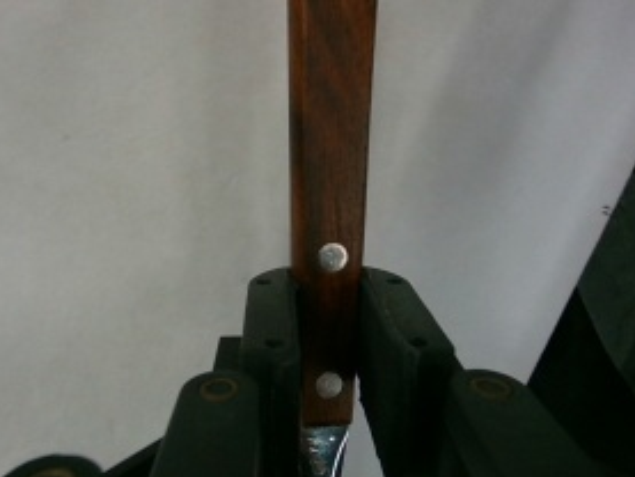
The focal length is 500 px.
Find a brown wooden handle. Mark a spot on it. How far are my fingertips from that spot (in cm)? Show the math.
Where the fingertips would meet: at (326, 309), depth ≈ 11.4 cm
Brown wooden handle: at (328, 24), depth ≈ 7.5 cm
Ahead = object depth - fingertip depth = 7.5 - 11.4 = -3.9 cm
Right of the fingertips ≈ -0.3 cm
Down from the fingertips ≈ -4.5 cm
Straight-line distance = √(ahead² + right² + down²) = √((-3.9)² + (-0.3)² + (-4.5)²) = 6.0 cm
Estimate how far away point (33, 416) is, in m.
0.127
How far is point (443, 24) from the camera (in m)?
0.133
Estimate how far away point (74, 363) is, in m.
0.128
